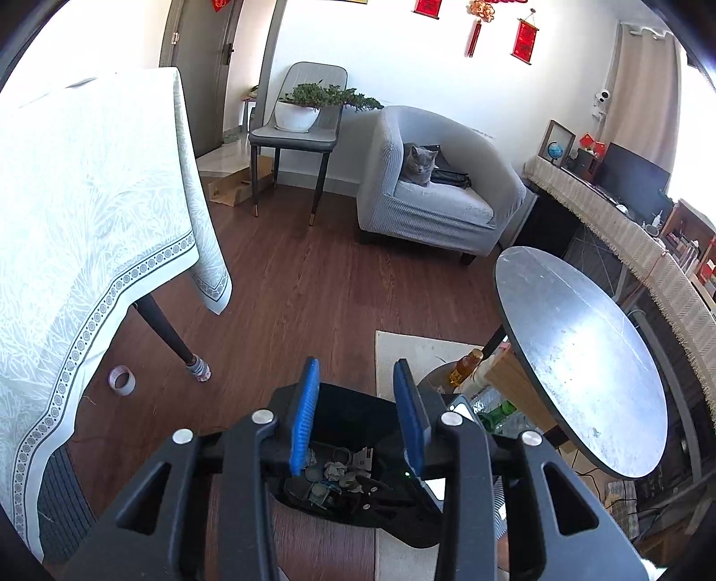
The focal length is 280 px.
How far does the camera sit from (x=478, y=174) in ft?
3.967

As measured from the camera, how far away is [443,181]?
1.174m

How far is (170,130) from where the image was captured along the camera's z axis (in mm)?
233

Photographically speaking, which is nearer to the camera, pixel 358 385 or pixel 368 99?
pixel 358 385

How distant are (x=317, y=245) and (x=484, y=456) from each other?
1214 mm

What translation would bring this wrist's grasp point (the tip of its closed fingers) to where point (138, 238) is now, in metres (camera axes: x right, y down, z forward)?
(-0.263, -0.104, 0.122)

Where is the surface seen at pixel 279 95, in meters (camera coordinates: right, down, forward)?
(-0.415, -1.102, 1.173)

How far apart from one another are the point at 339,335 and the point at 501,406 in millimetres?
572

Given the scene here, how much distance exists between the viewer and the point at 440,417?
0.082m

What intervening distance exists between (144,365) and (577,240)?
7.888ft

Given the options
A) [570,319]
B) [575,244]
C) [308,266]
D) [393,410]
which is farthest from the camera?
[575,244]

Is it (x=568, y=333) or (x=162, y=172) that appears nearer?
(x=162, y=172)

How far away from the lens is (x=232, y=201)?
4.400ft

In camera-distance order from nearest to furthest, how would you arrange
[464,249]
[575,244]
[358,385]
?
[358,385]
[464,249]
[575,244]

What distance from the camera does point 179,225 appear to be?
0.304m

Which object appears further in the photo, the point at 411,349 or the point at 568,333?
the point at 411,349

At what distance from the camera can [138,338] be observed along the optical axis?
2.216ft

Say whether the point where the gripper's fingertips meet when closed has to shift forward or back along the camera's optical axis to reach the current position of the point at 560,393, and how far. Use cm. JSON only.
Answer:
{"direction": "forward", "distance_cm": 8.8}

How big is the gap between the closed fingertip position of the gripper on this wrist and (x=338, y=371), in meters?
0.686

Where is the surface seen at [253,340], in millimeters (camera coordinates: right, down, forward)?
(-315, 136, 797)

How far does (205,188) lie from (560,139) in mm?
2386

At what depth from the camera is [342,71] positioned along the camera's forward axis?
1.139 m

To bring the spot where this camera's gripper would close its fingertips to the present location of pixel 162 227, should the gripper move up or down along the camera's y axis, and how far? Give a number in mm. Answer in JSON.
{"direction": "up", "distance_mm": 122}

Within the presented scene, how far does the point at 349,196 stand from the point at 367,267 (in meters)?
0.733

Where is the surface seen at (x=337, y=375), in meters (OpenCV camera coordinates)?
(-0.052, 0.231, 0.776)

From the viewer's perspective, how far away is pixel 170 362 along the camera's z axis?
663 mm

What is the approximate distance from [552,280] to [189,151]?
0.618 m
